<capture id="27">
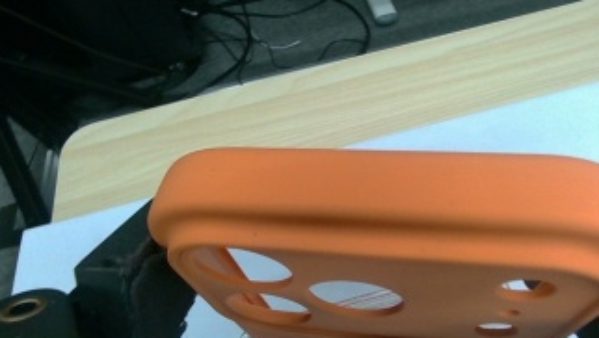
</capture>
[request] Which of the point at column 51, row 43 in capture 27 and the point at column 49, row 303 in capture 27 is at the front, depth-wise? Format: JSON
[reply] {"answer": "point at column 49, row 303 in capture 27"}
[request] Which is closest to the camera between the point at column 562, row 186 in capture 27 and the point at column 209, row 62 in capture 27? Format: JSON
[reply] {"answer": "point at column 562, row 186 in capture 27"}
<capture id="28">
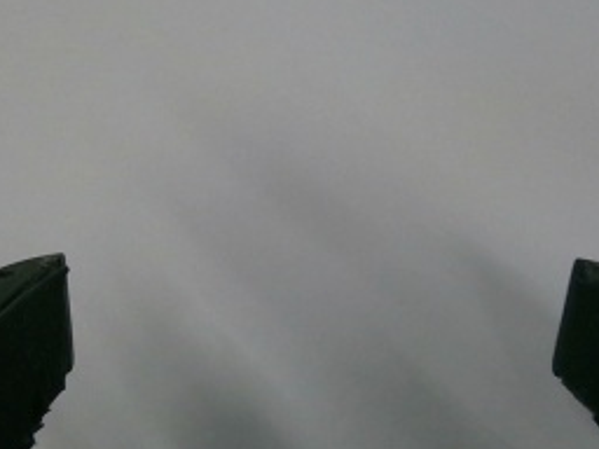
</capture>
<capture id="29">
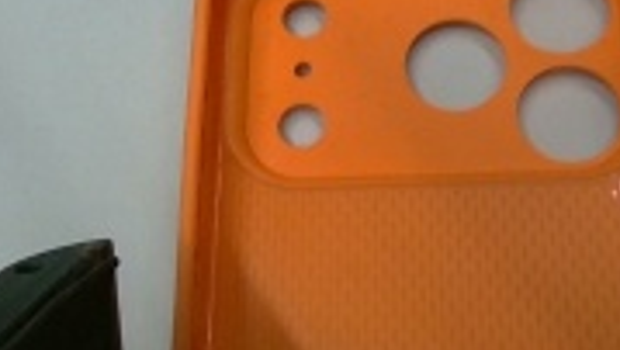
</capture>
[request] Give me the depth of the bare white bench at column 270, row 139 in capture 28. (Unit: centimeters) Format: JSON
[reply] {"answer_cm": 16.4}
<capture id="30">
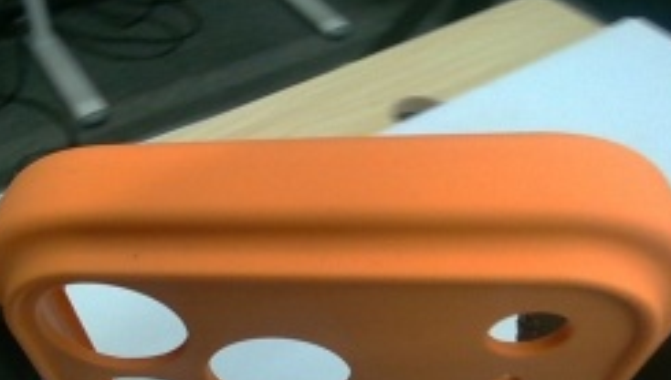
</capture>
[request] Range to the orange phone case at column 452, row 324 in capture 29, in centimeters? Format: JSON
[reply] {"answer_cm": 11.1}
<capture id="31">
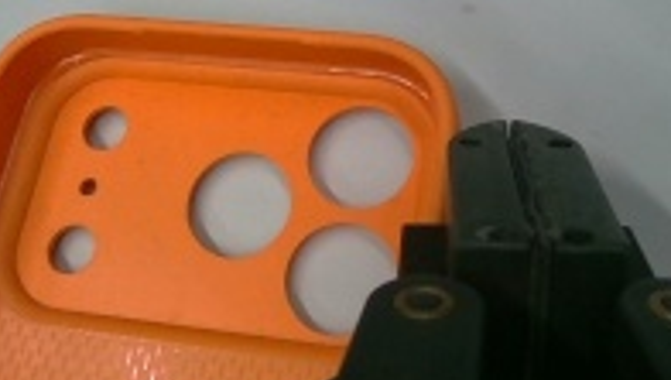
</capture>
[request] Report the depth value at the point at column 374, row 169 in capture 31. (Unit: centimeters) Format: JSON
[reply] {"answer_cm": 12.3}
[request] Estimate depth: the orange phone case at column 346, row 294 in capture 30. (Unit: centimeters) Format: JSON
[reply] {"answer_cm": 6.0}
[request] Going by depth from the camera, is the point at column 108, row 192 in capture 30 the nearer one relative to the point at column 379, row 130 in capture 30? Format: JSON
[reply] {"answer": true}
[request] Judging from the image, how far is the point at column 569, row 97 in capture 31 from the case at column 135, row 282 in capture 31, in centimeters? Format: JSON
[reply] {"answer_cm": 7.6}
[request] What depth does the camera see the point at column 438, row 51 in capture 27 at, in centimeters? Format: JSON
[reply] {"answer_cm": 32.8}
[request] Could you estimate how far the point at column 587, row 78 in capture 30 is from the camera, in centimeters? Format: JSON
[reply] {"answer_cm": 53.3}
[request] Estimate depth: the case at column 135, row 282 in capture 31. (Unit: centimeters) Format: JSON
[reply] {"answer_cm": 12.4}
